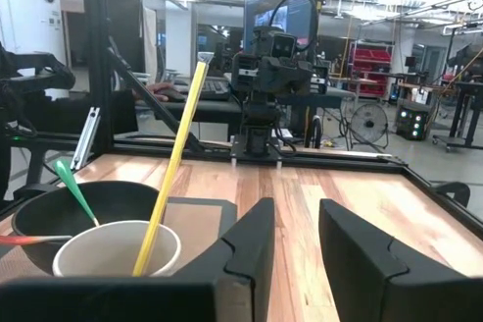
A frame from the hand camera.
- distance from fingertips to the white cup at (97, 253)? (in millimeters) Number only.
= 209
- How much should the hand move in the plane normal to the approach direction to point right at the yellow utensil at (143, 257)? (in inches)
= 4.2 left; 4.0 down
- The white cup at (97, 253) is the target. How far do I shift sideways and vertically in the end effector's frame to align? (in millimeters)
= 145 left; 102 down
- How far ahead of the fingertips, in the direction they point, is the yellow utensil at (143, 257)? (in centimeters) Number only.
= 10.6
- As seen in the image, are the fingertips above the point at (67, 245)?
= yes
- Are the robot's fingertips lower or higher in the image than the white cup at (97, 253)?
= higher
